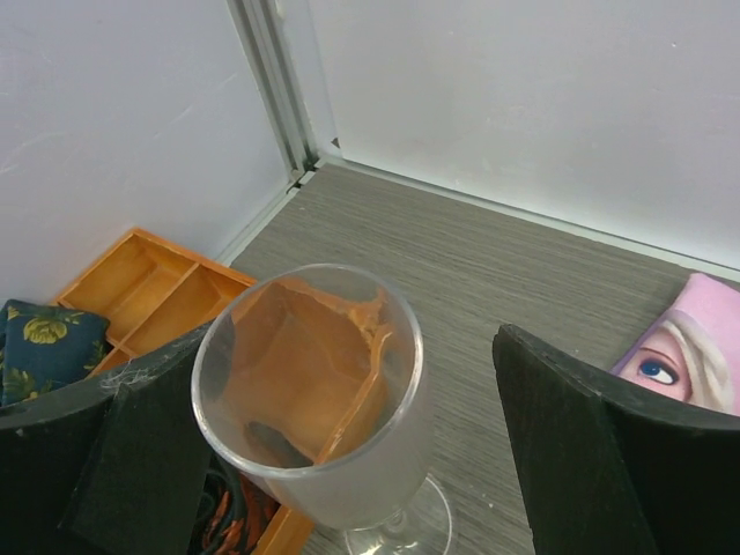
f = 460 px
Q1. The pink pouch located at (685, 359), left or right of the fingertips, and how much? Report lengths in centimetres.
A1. right by 19.4 centimetres

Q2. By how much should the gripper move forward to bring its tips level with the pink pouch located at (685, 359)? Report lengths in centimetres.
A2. 5.5 centimetres

